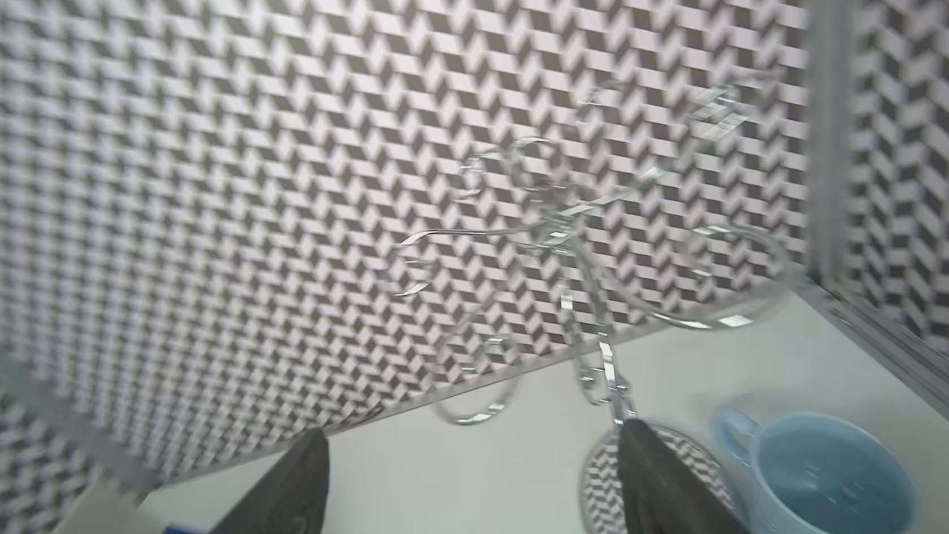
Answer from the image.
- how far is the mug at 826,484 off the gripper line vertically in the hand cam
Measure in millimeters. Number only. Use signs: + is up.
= -228
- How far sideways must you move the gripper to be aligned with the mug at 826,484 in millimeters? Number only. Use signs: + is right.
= 304
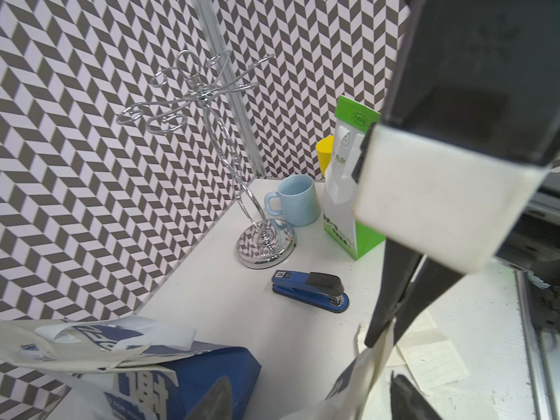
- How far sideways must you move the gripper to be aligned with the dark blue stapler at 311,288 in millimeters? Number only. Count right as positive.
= 22
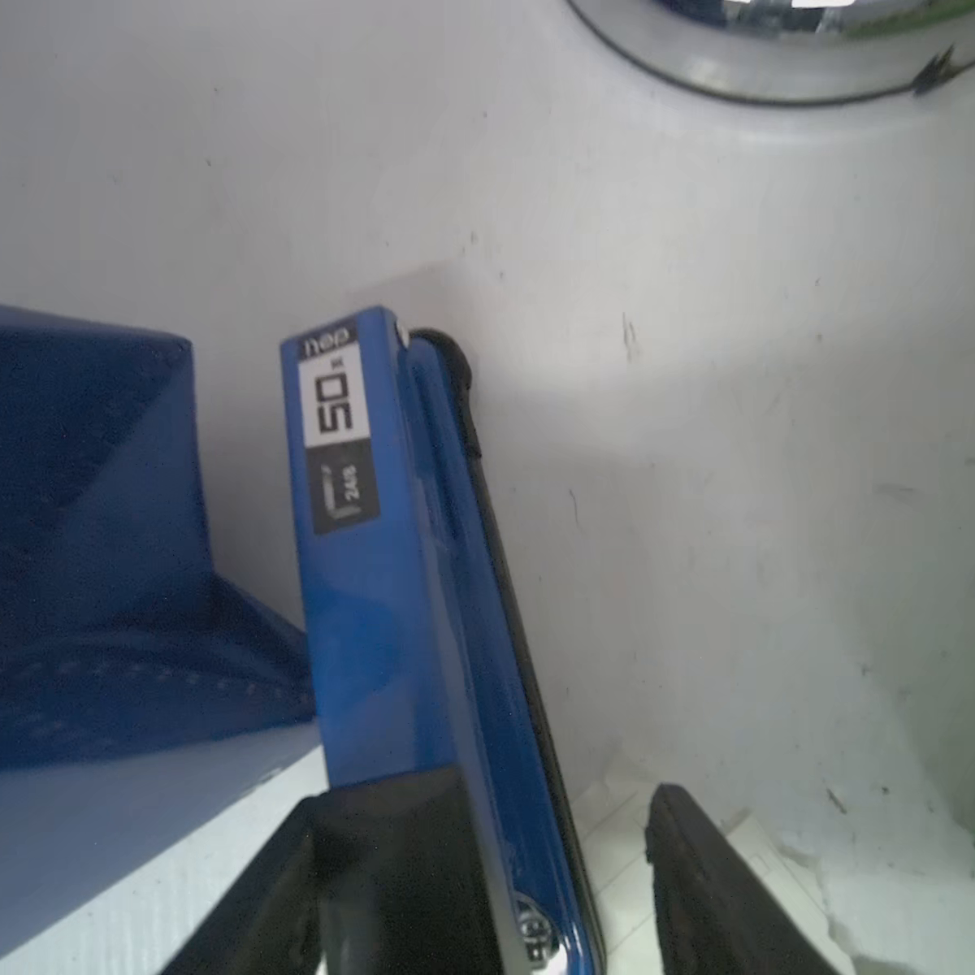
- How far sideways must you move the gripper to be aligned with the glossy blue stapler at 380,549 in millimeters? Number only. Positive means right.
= -17
